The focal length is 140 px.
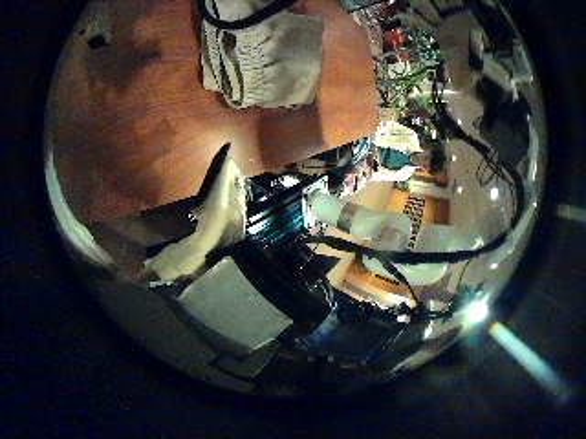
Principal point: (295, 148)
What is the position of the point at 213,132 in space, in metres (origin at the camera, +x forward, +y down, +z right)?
(0.198, -0.024, -0.129)

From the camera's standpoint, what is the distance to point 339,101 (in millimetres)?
424

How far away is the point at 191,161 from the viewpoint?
17.8cm

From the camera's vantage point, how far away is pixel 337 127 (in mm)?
428

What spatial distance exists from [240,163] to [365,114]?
570mm

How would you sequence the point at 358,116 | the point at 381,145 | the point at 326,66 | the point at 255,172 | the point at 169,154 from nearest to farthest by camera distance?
1. the point at 169,154
2. the point at 255,172
3. the point at 326,66
4. the point at 358,116
5. the point at 381,145

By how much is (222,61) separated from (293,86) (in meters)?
0.121

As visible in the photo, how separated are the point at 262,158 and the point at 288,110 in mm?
115

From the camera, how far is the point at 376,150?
90.2 centimetres

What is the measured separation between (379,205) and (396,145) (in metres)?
4.142

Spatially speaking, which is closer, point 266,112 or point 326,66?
point 266,112

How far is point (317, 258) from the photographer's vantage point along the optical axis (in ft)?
1.160

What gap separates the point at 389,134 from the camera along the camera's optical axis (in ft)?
3.275

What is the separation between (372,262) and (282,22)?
481 millimetres

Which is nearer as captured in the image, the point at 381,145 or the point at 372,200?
the point at 381,145

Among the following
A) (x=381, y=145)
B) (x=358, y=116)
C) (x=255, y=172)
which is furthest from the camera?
(x=381, y=145)

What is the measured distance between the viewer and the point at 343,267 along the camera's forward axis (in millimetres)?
2764

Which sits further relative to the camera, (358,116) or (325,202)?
(358,116)

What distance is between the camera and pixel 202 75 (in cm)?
17.2

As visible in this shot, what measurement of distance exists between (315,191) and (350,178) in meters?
0.449

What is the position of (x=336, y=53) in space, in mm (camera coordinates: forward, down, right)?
(398, -316, 137)

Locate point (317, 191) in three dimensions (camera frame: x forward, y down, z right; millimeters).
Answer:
(457, 147, 77)

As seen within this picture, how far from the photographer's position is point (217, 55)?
0.518 ft
